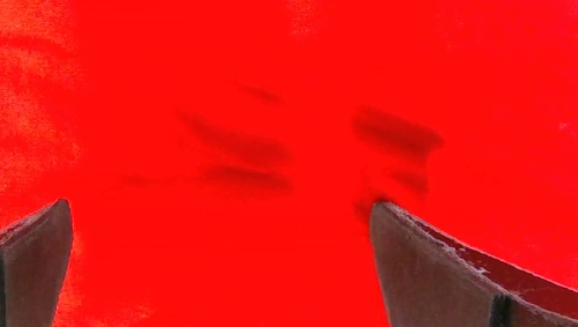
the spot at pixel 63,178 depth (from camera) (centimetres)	15.8
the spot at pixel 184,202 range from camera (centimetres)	15.8
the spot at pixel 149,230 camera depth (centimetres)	16.0
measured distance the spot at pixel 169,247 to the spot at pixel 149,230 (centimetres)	0.9
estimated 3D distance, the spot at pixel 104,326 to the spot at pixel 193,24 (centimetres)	10.7
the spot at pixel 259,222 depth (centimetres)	15.8
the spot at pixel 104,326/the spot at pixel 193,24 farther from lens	spot at pixel 104,326
